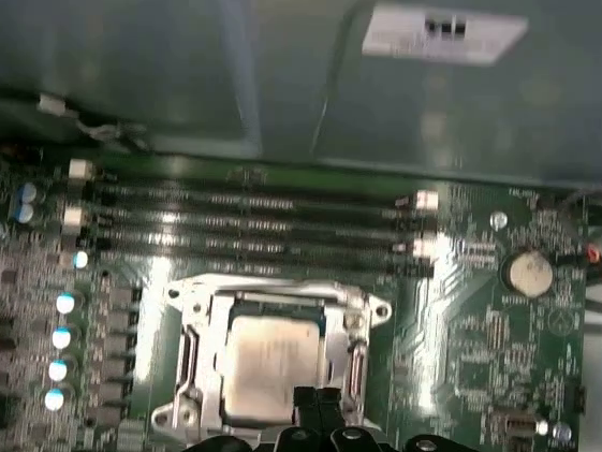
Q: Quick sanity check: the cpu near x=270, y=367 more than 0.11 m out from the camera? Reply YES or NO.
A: YES
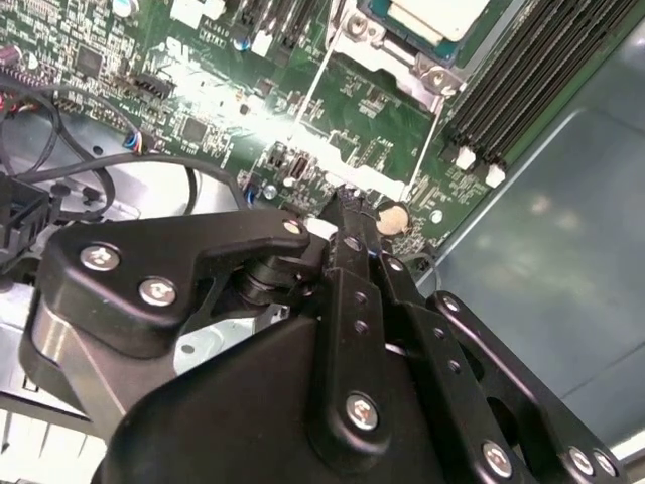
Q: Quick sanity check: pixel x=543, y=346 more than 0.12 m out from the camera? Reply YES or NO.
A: YES
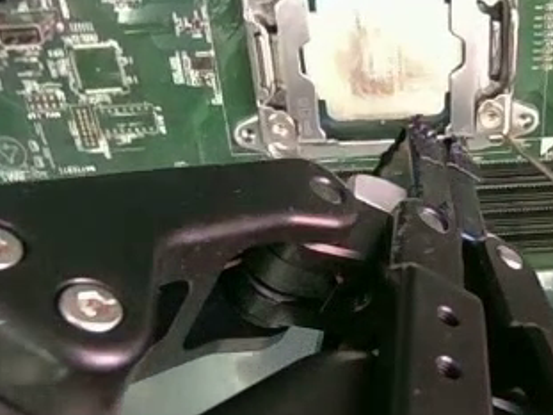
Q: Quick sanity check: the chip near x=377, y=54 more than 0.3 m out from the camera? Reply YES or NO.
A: NO
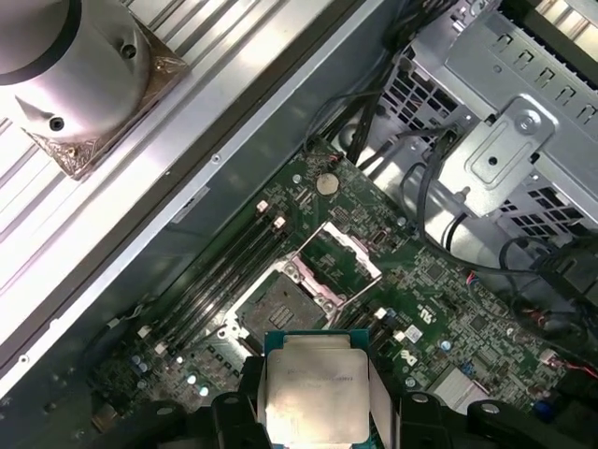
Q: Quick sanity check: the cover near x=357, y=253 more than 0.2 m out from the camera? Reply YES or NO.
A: YES
